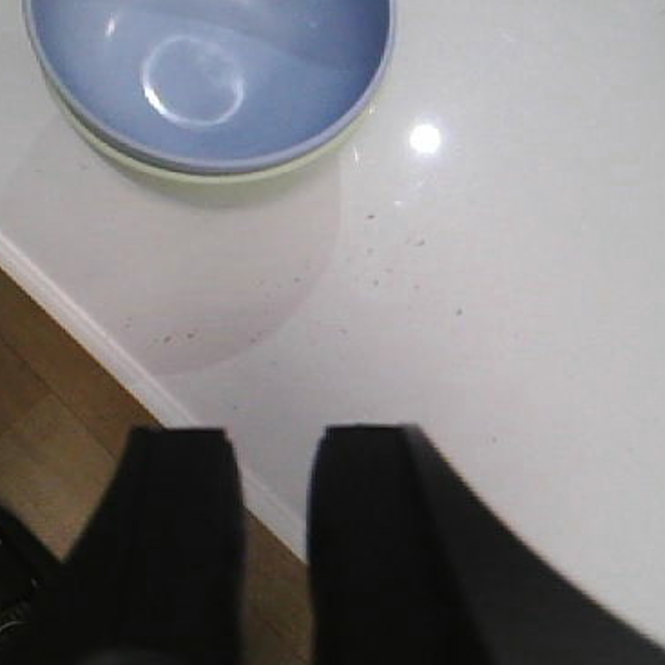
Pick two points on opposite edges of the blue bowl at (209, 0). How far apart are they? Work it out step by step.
True span: about 13.3 cm
Opposite edges: (26, 12), (392, 12)
Span in the image = 392 - 26 = 366 px
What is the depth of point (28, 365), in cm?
119.5
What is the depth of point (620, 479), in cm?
32.8
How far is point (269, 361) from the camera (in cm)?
34.3
